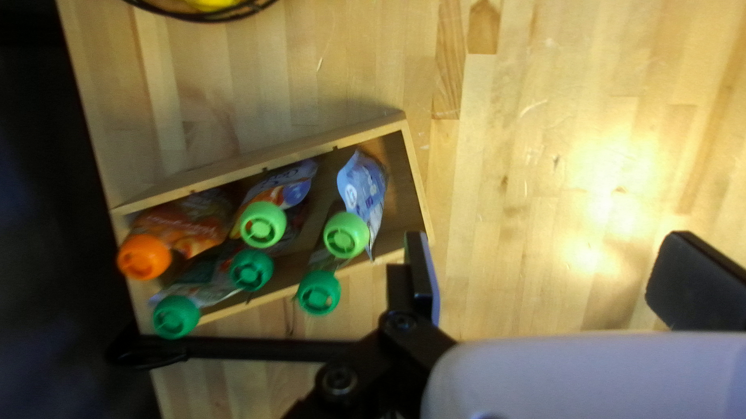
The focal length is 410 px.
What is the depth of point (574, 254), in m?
0.459
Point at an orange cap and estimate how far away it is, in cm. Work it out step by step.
Pixel: (143, 258)
Edge pixels: (123, 242), (162, 272)
Size in pixels = sqrt((162 - 123)**2 + (272 - 242)**2) = 49 px
Physical size ~ 3.3 cm
Distance from the camera = focal length * physical size / size in pixels = 410 * 3.3 / 49 = 27.6 cm
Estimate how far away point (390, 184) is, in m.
0.428
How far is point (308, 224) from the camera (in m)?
0.450
